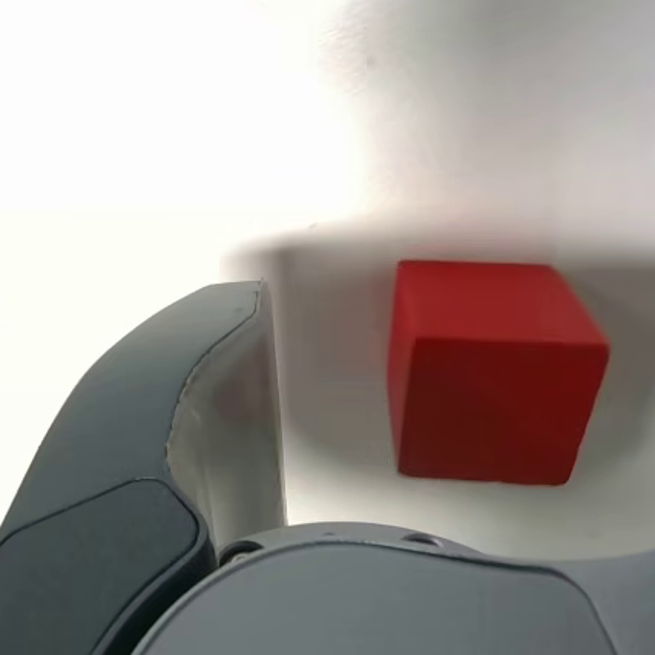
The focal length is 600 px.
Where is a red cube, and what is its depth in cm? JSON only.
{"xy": [491, 371], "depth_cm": 12.7}
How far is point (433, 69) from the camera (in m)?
0.133
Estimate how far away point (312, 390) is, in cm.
18.3
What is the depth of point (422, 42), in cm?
13.0
